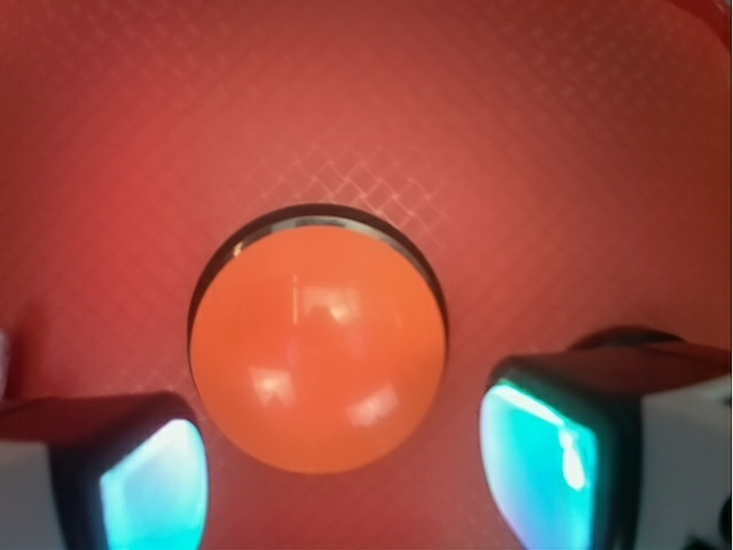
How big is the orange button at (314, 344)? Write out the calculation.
Real size ≈ 7.2 cm
Endpoints: (189, 351), (445, 337)
Size in the image = sqrt((445 - 189)^2 + (351 - 337)^2) = 256 px
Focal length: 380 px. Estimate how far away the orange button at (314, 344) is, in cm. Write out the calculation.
Distance from the camera = focal length * real size / size in the image = 380 * 7.2 / 256 = 10.7 cm
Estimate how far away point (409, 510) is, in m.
0.142
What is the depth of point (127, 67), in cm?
12.7
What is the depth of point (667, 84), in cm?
14.2
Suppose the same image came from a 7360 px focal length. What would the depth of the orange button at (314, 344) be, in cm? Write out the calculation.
Distance from the camera = focal length * real size / size in the image = 7360 * 7.2 / 256 = 207.0 cm
